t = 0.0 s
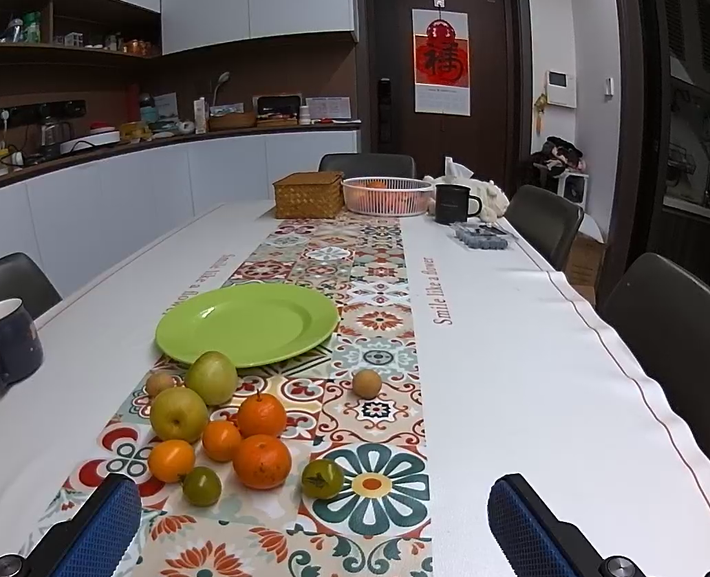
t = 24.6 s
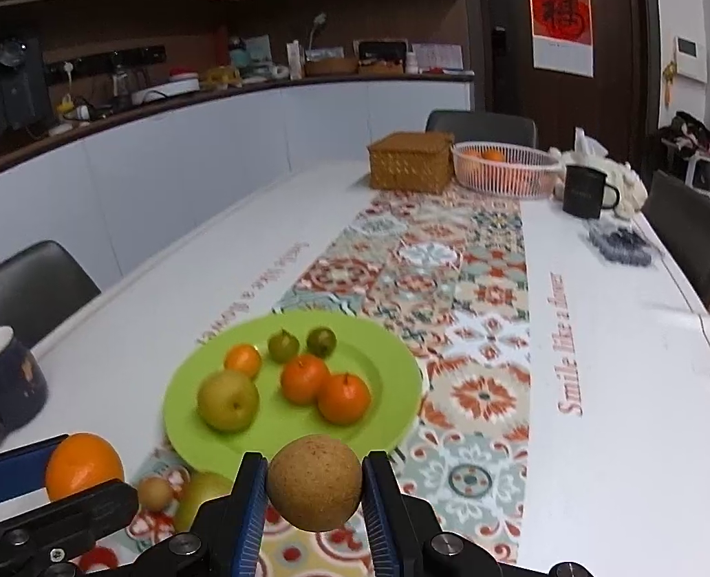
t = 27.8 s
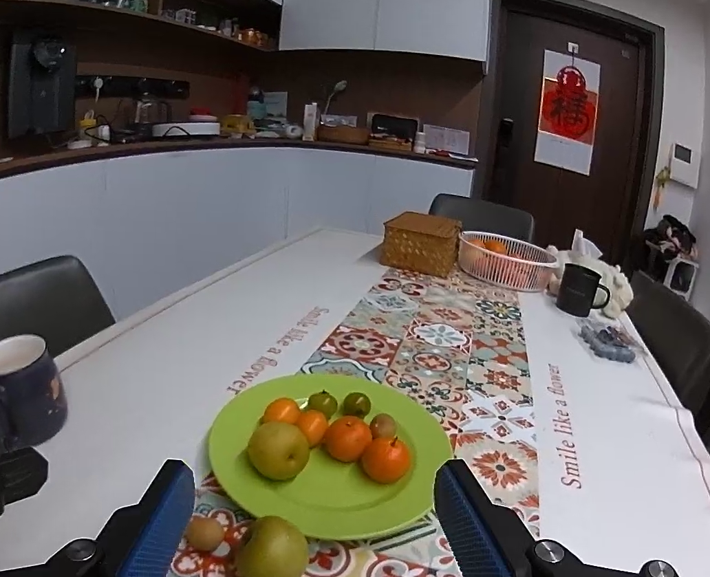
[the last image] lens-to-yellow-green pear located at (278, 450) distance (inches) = 12.2
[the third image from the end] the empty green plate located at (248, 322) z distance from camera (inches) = 20.4
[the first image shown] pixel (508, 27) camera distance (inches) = 83.0
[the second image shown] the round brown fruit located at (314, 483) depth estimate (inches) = 3.9
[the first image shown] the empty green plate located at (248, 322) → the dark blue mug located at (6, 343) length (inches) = 12.1
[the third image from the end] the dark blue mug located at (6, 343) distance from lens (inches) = 14.5
